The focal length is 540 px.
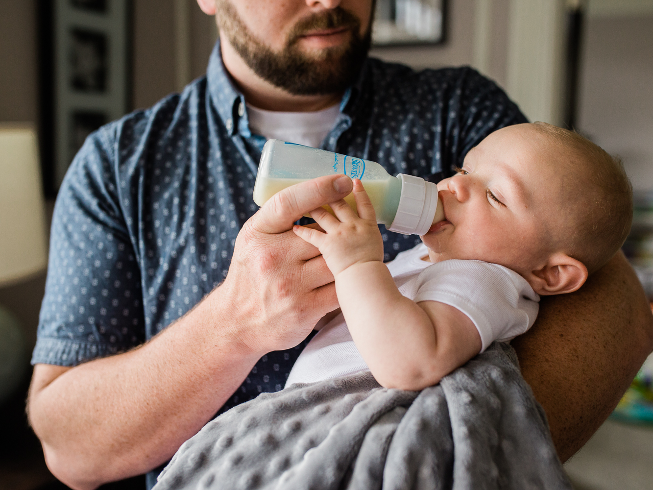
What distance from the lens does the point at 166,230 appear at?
1066mm

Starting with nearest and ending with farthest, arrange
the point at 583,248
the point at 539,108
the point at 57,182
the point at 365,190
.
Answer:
the point at 365,190 < the point at 583,248 < the point at 57,182 < the point at 539,108

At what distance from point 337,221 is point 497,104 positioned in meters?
0.62

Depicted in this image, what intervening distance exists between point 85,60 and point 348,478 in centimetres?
211

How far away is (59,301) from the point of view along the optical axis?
1044 mm

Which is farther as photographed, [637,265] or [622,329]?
[637,265]

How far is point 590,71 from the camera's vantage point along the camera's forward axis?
6495 mm

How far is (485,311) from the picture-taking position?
2.52 feet

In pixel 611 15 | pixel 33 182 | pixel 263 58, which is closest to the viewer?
pixel 263 58

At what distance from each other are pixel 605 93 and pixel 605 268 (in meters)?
6.34

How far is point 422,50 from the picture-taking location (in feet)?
8.97

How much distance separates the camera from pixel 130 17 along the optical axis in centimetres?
240

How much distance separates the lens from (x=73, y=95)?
2170 mm

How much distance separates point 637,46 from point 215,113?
22.0 feet

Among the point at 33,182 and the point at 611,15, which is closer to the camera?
the point at 33,182

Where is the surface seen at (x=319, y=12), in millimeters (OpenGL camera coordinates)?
(-13, 448, -1036)

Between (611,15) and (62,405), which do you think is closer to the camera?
(62,405)

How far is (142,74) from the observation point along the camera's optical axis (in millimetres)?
2598

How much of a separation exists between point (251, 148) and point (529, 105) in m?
1.99

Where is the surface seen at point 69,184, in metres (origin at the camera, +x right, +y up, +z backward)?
(-0.52, 0.12, -1.10)

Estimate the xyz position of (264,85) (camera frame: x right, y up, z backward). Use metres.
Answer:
(-0.13, 0.34, -1.17)

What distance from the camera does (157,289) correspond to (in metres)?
1.06

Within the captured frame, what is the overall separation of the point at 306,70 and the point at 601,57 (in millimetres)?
6593
